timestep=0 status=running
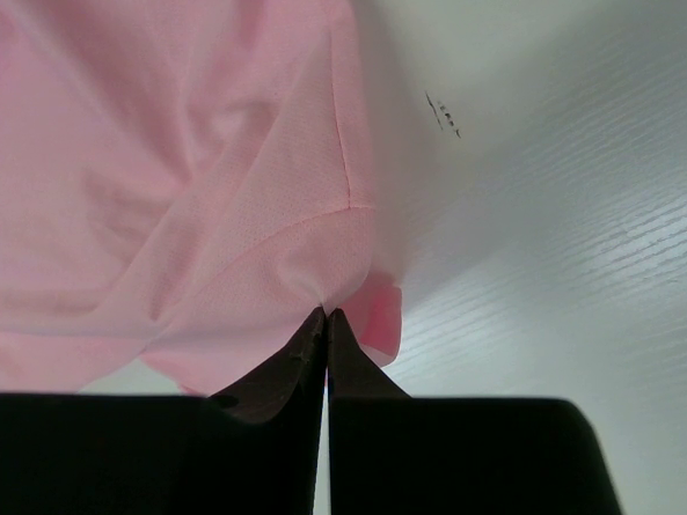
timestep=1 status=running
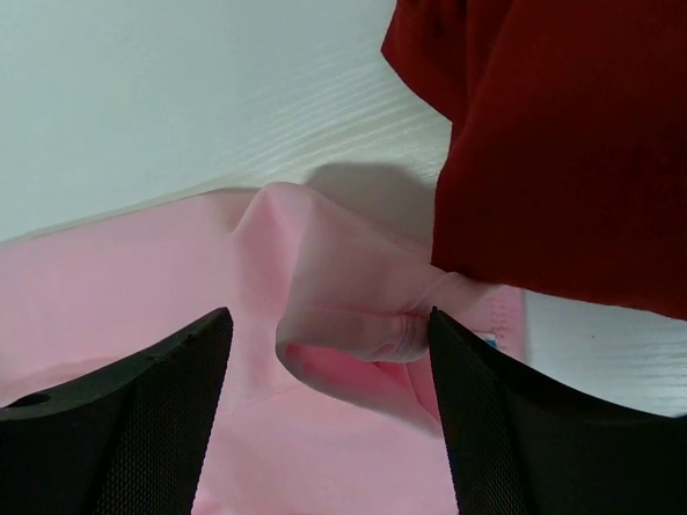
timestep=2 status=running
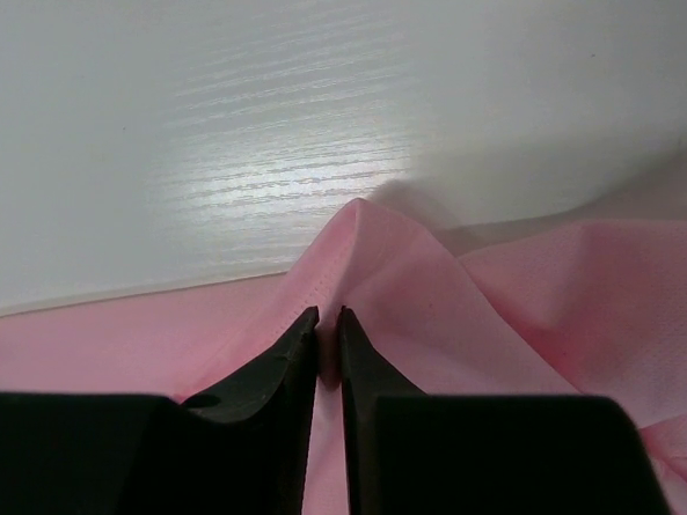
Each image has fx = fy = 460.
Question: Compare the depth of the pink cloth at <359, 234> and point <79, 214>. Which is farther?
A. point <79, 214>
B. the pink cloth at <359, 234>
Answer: A

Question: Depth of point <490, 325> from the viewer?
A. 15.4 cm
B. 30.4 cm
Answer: A

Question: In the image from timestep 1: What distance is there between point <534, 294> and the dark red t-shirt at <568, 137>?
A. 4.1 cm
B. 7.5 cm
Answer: B

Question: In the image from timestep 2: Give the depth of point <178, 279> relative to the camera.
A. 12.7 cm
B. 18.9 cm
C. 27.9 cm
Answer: B

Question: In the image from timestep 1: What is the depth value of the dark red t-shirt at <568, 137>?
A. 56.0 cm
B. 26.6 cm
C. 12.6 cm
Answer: C

